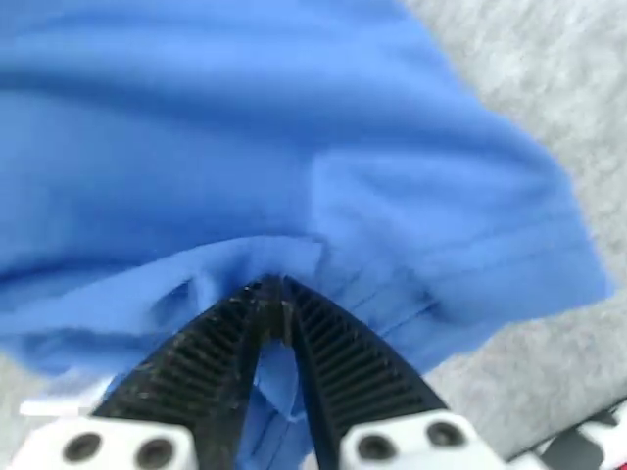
What's the depth of the blue shirt located at (x=294, y=147) in this frame?
Answer:
around 130 mm
What's the depth to point (x=215, y=364)?
Answer:
around 95 mm
Tell me how far into the scene point (x=443, y=151) sits, measured from the camera.
Answer:
around 126 mm
how far away is point (x=250, y=218) from the camera in this shot
Answer:
around 138 mm
